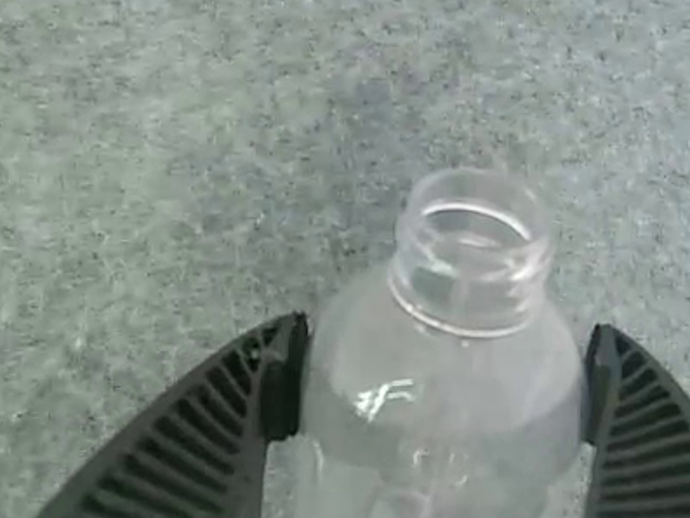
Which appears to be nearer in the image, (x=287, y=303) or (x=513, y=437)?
(x=513, y=437)

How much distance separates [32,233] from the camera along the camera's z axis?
0.274m

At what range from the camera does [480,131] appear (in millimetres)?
314

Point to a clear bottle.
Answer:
[471, 249]

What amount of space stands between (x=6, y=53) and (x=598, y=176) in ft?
0.765

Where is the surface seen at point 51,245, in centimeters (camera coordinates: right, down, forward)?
(-9.8, -0.5, 27.3)

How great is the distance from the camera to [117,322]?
0.879 ft

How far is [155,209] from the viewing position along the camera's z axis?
28.2 centimetres

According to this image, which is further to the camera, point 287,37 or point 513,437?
point 287,37

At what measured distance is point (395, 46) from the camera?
1.055 feet

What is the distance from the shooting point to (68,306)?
26.7 cm

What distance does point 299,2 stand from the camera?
322 mm

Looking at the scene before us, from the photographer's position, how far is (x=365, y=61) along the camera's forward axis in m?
0.317

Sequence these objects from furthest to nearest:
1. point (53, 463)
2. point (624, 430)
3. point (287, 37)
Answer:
point (287, 37) > point (53, 463) > point (624, 430)

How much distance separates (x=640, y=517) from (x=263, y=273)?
0.202 m

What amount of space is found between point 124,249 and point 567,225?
167 mm

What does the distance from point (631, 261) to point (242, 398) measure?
232 millimetres

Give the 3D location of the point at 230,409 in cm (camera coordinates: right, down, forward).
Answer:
(-1.6, 2.0, 11.0)
